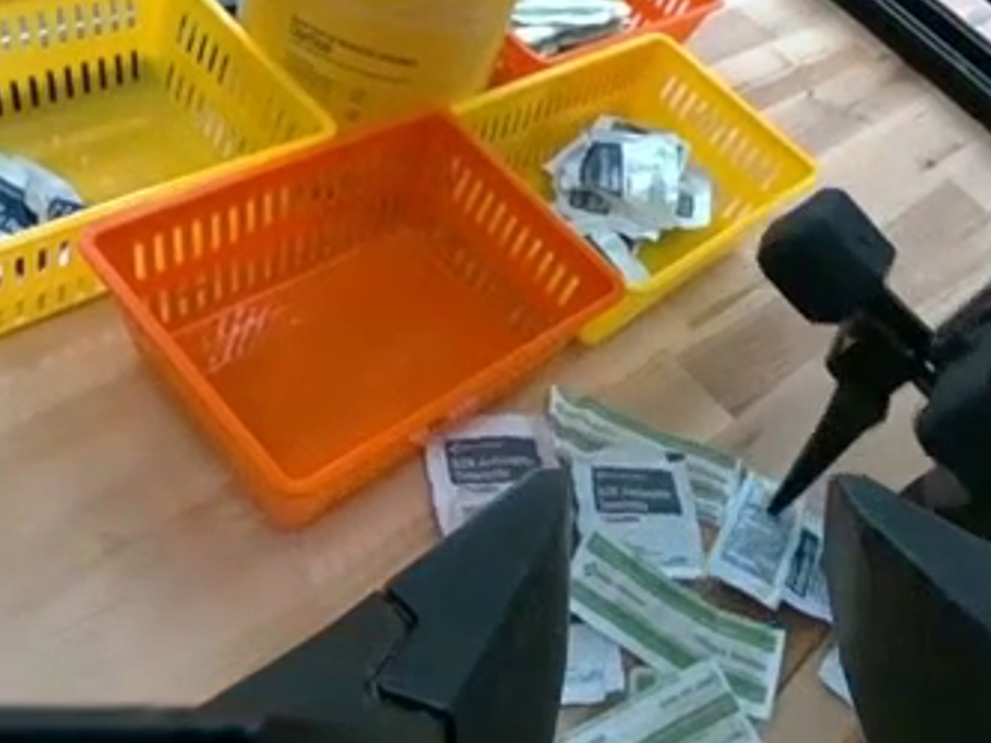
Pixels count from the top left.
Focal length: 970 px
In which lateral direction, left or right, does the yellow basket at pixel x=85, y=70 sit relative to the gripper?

My answer: left.

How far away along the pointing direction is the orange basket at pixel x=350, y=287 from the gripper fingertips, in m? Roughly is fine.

About 0.28 meters, forward only.

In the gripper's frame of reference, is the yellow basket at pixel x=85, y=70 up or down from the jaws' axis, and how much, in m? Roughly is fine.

It's 0.03 meters up in the gripper's frame.

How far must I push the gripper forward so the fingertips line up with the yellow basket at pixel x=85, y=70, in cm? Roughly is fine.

Close to 30 centimeters.

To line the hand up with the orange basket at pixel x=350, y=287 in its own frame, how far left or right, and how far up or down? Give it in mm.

Shift 113 millimeters to the left and 51 millimeters down.

